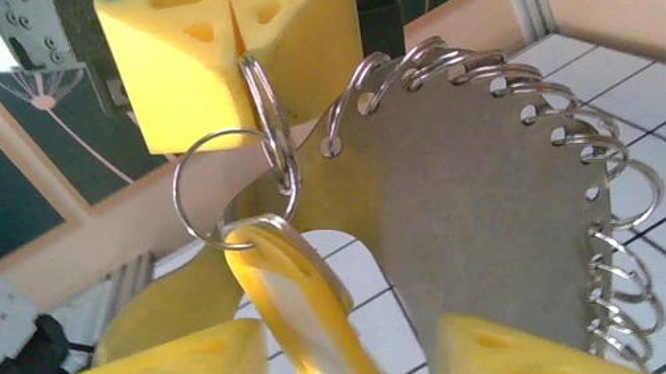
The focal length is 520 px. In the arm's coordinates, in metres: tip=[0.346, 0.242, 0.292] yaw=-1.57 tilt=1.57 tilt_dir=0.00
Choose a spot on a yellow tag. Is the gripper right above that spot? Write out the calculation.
Yellow tag: pixel (313, 337)
Going straight down, the gripper lands at: (350, 343)
Error right in the image ≈ -0.004 m
Error up in the image ≈ -0.003 m
Image right, in the arm's axes = (cos(yaw), sin(yaw)) = (cos(-1.57), sin(-1.57)) = (0.001, -1.000)
Image up, in the arm's axes = (-sin(yaw), cos(yaw)) = (1.000, 0.001)
Move = error right × image right + error up × image up = -0.004 × (0.001, -1.000) + (-0.003) × (1.000, 0.001) = (-0.003, 0.004) m
New position = tip + move = (0.346, 0.242) + (-0.003, 0.004) = (0.343, 0.246) m
Distance to move = √((-0.003)² + 0.004²) = 0.005 m
Lined up (within 0.02 m)? 0.005 < 0.02, so yes
